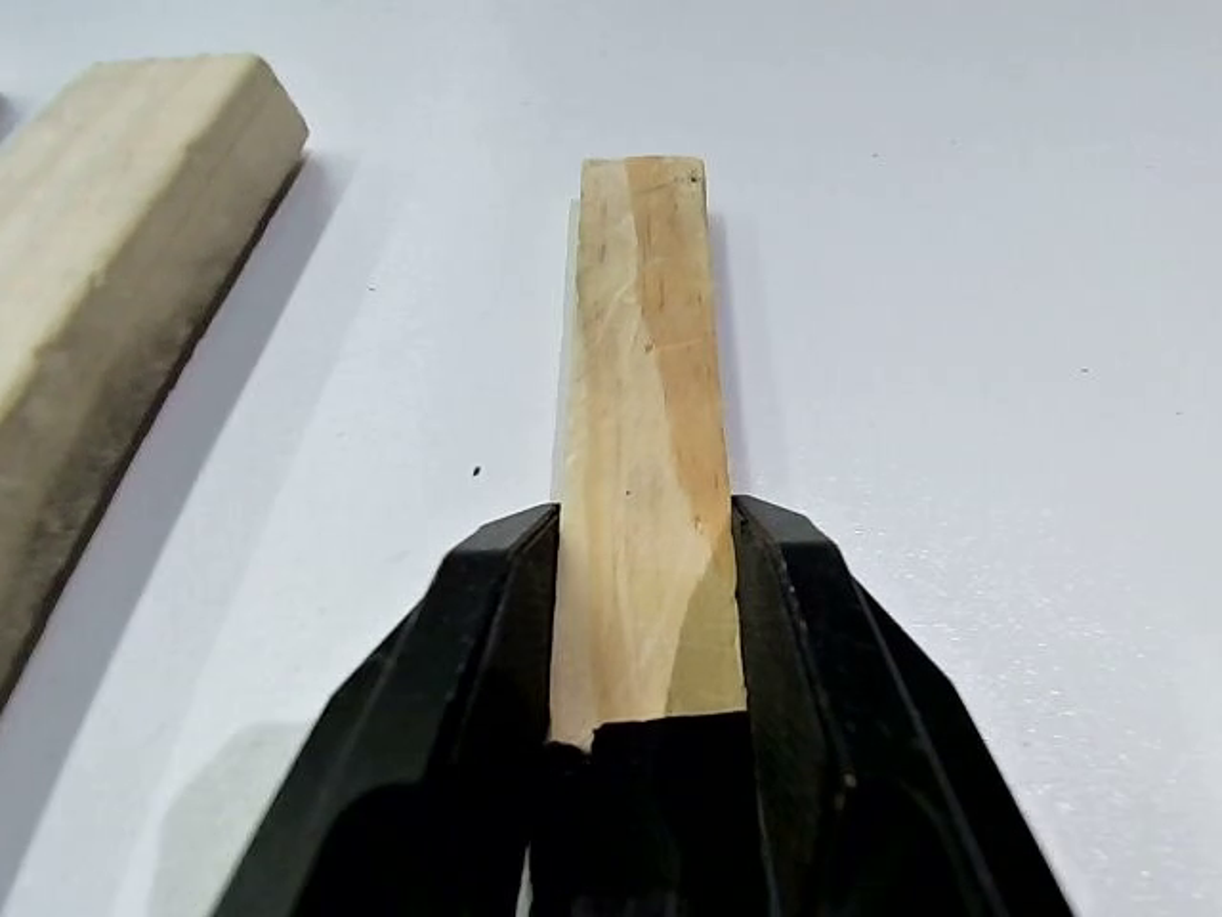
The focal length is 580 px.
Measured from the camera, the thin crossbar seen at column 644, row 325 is 11 centimetres away.
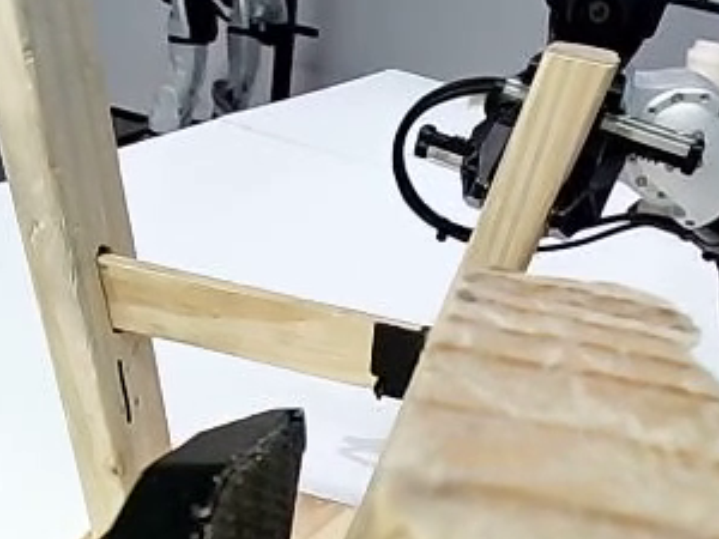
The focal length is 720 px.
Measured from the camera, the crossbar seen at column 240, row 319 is 22 centimetres away.
